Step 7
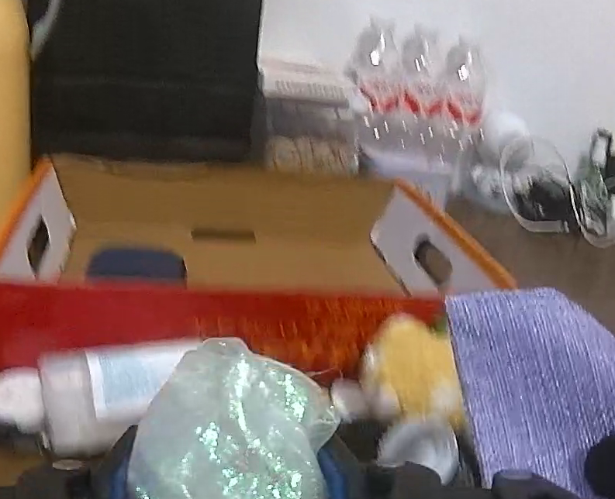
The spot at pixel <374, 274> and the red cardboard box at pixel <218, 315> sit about 9 inches from each other.
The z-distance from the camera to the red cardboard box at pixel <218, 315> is 12 inches.
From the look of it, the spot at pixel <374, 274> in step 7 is 20 inches from the camera.
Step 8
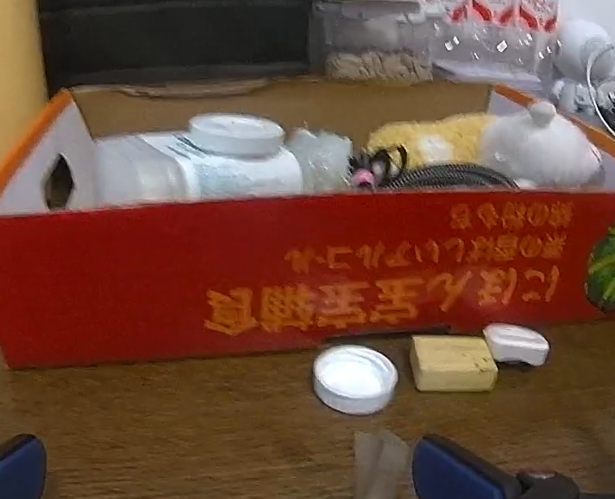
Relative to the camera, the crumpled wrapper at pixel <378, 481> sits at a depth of 7 inches.
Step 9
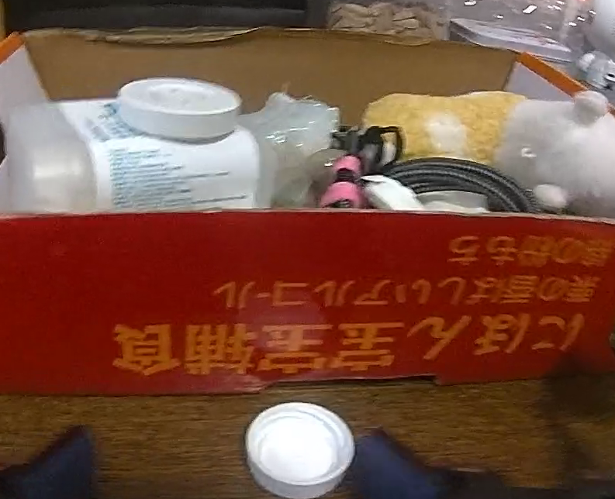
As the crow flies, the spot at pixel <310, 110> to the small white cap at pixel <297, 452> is 6 inches.
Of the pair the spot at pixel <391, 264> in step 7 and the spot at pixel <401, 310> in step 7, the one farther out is the spot at pixel <391, 264> in step 7.
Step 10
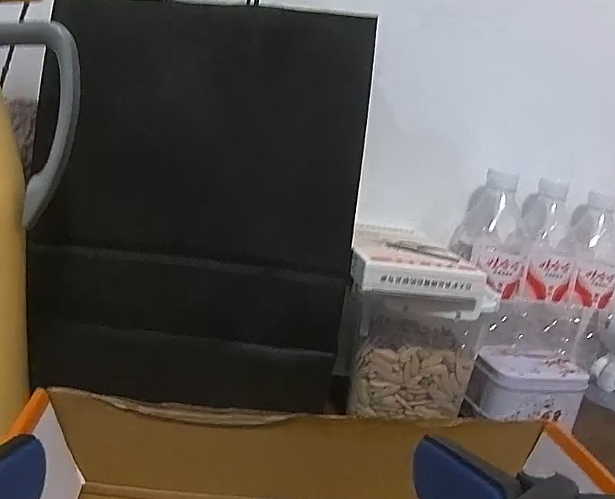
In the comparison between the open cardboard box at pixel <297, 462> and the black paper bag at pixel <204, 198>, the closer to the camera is the open cardboard box.
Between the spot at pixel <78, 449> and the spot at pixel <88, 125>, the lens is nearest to the spot at pixel <78, 449>.
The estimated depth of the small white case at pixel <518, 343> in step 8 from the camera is 9 inches.
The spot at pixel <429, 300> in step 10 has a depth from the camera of 17 inches.
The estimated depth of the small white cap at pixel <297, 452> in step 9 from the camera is 6 inches.
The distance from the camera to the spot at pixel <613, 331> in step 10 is 23 inches.
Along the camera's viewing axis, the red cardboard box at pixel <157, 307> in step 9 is 6 inches out.
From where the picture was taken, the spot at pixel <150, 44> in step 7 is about 23 inches away.
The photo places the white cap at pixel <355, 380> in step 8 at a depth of 8 inches.
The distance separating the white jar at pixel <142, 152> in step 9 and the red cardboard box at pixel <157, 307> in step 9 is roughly 2 inches.
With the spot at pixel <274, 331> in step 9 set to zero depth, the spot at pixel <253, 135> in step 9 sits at 1 inch.
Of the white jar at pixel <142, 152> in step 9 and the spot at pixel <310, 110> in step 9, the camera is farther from the spot at pixel <310, 110> in step 9.
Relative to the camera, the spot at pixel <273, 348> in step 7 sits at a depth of 13 inches.
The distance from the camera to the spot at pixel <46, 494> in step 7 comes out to 3 inches.
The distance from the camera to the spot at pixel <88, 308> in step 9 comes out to 6 inches.
